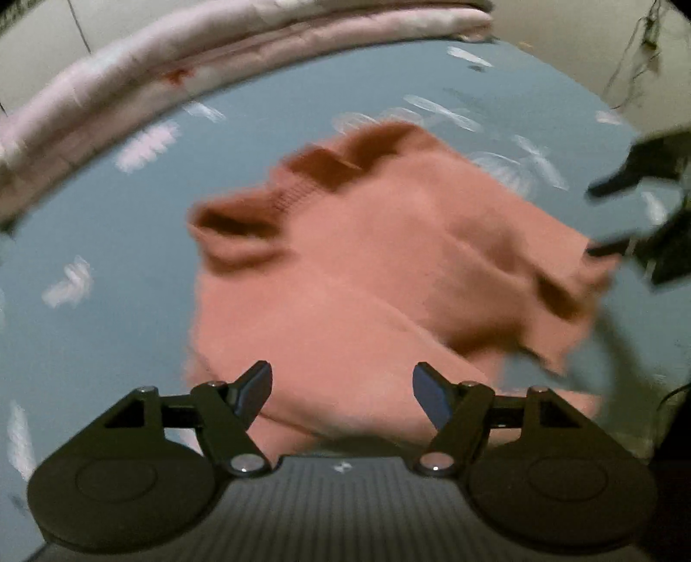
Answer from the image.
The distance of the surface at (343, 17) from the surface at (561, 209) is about 633 mm.
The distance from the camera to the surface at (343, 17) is 552 mm.
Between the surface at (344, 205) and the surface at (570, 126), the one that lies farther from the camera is the surface at (570, 126).
